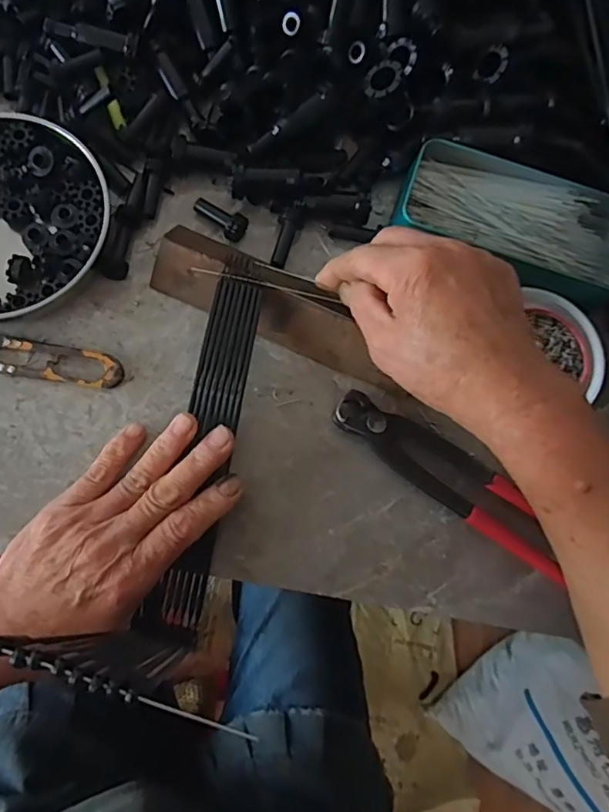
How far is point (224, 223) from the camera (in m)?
0.366
